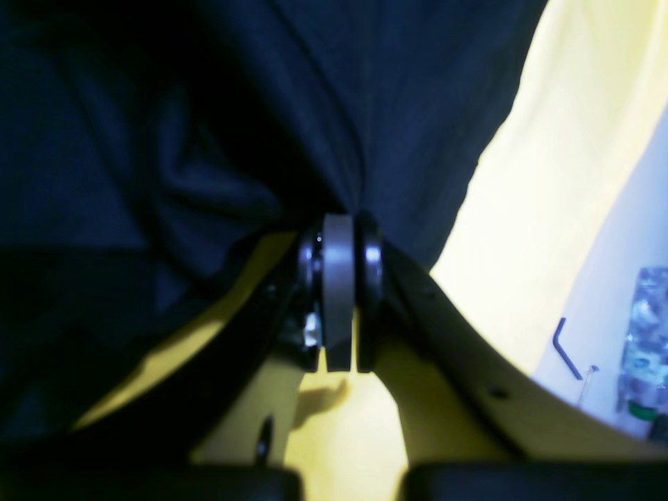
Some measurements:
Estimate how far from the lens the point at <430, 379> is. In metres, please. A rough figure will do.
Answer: 0.07 m
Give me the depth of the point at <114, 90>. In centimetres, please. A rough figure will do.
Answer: 12 cm
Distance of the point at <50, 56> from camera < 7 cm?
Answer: no
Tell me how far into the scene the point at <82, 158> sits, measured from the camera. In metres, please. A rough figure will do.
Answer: 0.12 m
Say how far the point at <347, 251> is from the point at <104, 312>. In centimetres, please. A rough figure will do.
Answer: 9 cm
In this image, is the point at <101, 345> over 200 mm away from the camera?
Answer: no
